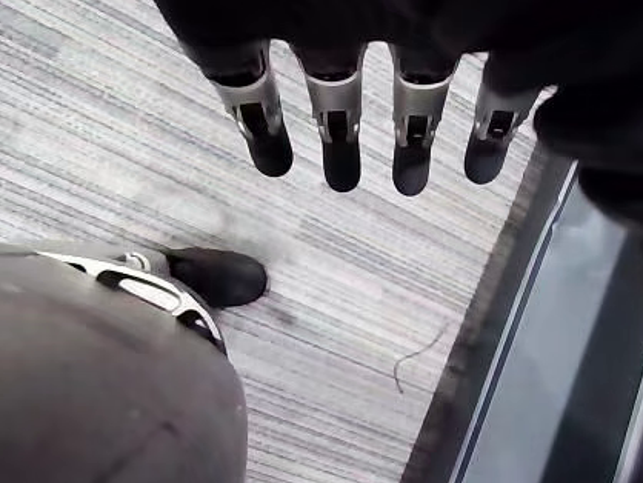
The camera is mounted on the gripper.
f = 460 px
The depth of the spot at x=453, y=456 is 0.53 meters.
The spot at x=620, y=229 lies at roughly 0.54 meters from the camera.
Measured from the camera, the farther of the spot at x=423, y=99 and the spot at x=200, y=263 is the spot at x=200, y=263.
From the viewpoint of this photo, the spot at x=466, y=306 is 0.62 meters away.
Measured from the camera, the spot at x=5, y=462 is 0.10 meters away.
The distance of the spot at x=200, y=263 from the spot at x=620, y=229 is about 0.50 meters.
